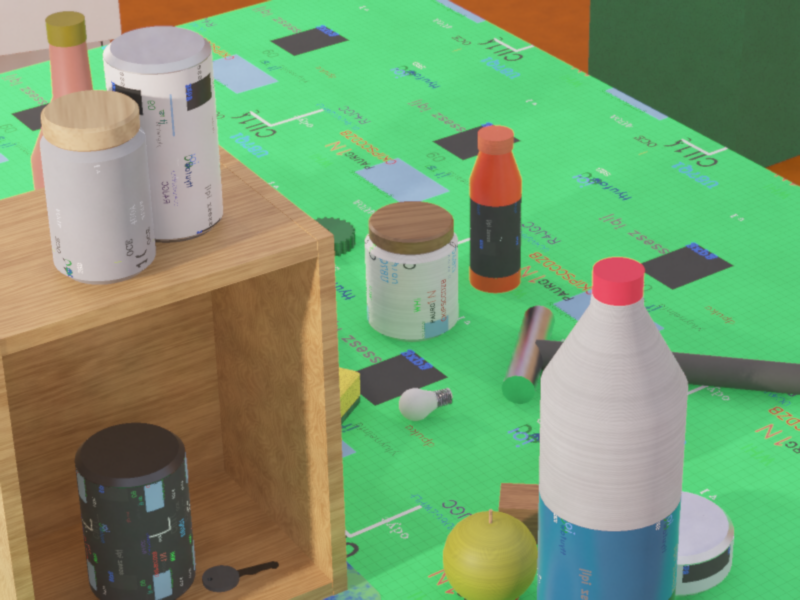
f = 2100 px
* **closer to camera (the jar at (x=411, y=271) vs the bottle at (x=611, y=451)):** The bottle
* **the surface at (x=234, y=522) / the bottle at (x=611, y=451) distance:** 38cm
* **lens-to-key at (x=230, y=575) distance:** 146cm
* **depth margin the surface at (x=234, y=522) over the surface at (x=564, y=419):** 28cm
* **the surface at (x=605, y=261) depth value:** 123cm
